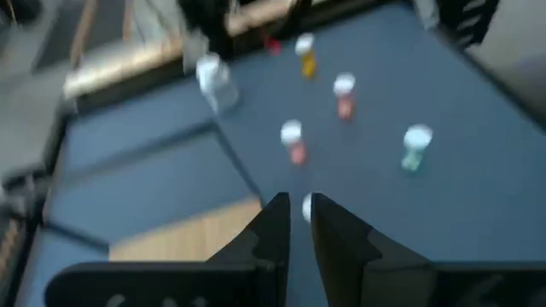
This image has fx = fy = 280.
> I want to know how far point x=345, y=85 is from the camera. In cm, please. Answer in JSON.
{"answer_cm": 36.8}
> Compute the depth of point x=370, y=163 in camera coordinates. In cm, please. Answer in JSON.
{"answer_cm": 36.3}
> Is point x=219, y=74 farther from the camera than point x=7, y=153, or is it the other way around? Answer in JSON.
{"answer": "point x=7, y=153"}
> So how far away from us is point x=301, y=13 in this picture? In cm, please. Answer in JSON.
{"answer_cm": 51.5}
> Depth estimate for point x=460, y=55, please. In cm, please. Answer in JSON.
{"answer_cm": 42.5}
